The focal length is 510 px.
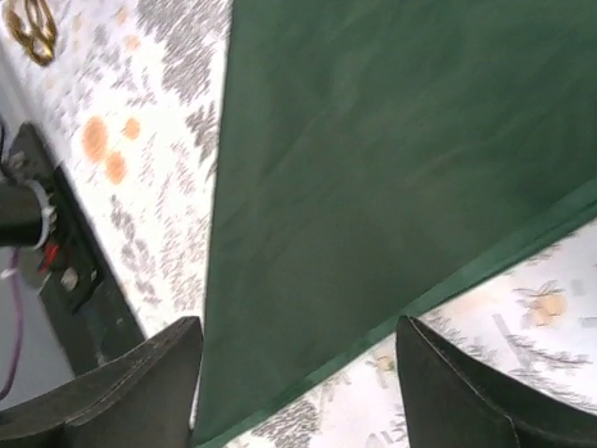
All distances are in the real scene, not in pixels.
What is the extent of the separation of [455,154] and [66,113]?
0.379 metres

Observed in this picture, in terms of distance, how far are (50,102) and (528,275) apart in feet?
1.502

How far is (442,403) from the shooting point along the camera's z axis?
0.099 meters

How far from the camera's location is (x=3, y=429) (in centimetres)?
6.6

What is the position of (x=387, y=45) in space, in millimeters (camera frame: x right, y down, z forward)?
(48, -96, 278)

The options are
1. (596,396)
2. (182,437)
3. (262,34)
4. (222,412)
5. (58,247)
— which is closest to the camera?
(182,437)

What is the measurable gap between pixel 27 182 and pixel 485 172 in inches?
16.98

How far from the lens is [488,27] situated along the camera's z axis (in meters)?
0.245

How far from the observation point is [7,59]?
0.552m

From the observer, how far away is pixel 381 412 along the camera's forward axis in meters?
0.280

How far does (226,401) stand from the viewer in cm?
35.2

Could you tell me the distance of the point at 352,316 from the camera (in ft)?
0.952

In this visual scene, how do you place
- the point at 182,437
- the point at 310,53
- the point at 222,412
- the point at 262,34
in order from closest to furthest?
the point at 182,437 → the point at 310,53 → the point at 262,34 → the point at 222,412

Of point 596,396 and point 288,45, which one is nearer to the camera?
point 596,396

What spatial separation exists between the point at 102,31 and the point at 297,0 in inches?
8.30

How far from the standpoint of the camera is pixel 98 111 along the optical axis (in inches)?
17.61

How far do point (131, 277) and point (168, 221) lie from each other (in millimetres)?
70

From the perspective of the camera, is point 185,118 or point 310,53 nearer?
point 310,53

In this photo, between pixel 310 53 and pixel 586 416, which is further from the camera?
pixel 310 53

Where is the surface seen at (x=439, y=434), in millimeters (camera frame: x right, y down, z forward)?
(29, 43, 99)

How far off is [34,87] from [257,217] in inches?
12.95

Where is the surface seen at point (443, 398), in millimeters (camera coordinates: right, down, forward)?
(29, 35, 98)

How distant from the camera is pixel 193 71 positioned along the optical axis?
0.372m
